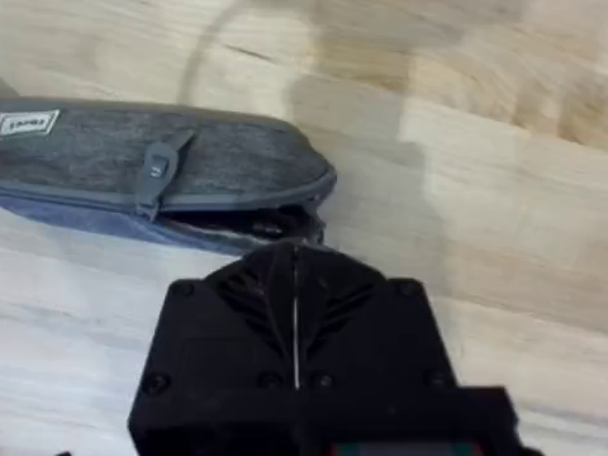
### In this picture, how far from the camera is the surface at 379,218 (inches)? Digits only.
13.4

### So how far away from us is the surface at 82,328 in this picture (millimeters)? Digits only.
368

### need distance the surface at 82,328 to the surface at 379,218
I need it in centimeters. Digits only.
25.0

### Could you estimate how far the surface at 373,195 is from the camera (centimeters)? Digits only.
33.4

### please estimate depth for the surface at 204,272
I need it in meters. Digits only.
0.354

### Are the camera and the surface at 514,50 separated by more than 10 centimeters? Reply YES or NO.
YES

